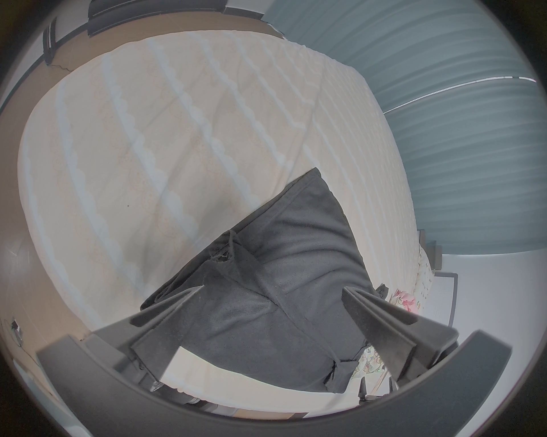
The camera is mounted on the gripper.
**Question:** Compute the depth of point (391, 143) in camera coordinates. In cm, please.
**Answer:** I'd say 67.7 cm.

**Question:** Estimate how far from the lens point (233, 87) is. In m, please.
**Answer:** Maybe 0.176 m.

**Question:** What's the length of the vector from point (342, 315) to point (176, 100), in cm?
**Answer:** My estimate is 46.6 cm.

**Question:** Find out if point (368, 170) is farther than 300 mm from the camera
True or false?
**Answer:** True

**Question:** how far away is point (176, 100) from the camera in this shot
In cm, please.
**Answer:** Approximately 13.3 cm.

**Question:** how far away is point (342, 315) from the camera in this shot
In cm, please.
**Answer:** About 26.7 cm.

